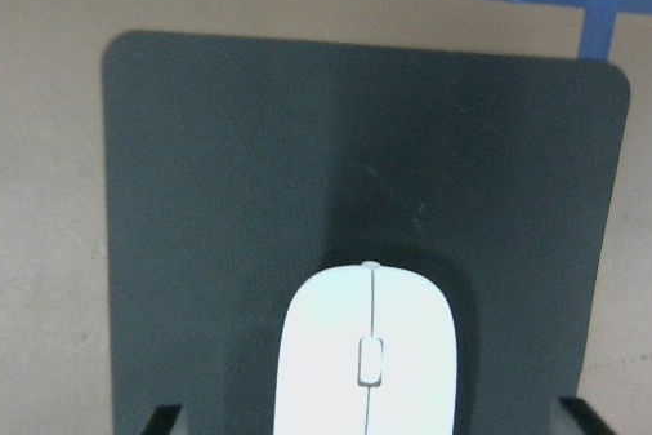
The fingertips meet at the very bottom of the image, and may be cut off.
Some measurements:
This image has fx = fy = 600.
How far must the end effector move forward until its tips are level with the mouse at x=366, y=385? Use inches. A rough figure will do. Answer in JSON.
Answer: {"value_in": 1}
